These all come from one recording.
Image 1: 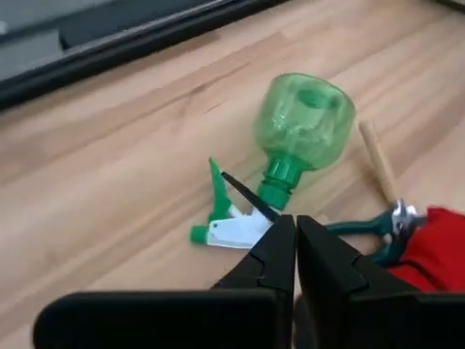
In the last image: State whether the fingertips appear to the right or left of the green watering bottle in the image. left
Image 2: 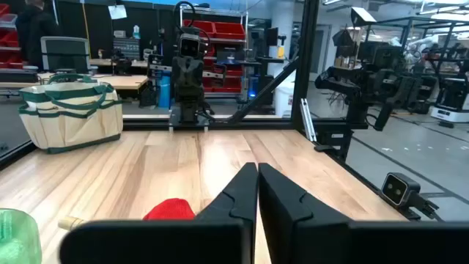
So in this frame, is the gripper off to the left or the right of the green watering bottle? right
